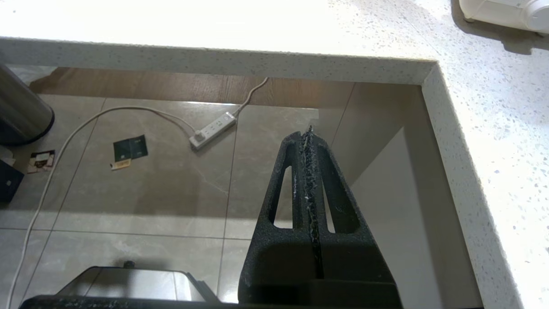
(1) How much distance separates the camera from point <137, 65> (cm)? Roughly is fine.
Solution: 32 centimetres.
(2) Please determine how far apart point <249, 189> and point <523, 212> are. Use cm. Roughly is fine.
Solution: 96 centimetres.
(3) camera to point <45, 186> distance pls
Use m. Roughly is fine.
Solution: 1.10 metres.
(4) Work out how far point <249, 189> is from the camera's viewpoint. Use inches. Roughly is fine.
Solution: 45 inches.
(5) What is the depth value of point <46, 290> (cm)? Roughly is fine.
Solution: 92 centimetres.
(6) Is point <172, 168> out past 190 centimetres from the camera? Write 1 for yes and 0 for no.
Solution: 0
